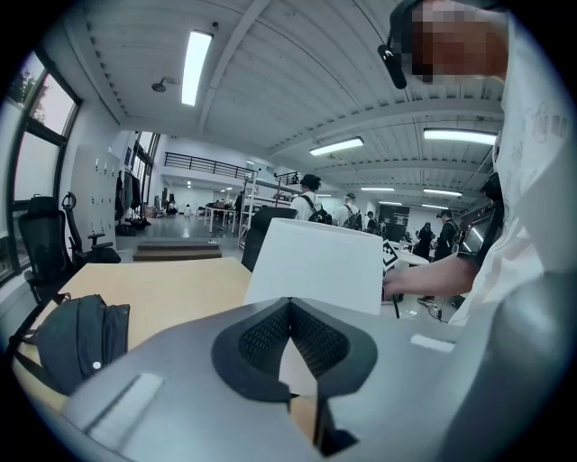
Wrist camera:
Operator: What is the distance between the camera and the spot at pixel [312, 122]? Use cm. Leave out the unit.
Robot: 210
Operator: Depth reading at the spot at pixel [355, 110]? Use cm. Leave out the unit.
Robot: 156
Operator: How far back from the lens is the spot at pixel [395, 203]? Use cm. Leave out the unit.
Robot: 377
Operator: Which is the far one, the spot at pixel [237, 207] or the spot at pixel [402, 170]?
Robot: spot at pixel [237, 207]
Operator: Range to the spot at pixel [339, 121]? Use cm. Leave out the unit.
Robot: 187
Operator: Given 600 centimeters, is the spot at pixel [366, 205] nearer the camera than that? Write 1 for yes and 0 for no.
Robot: 1
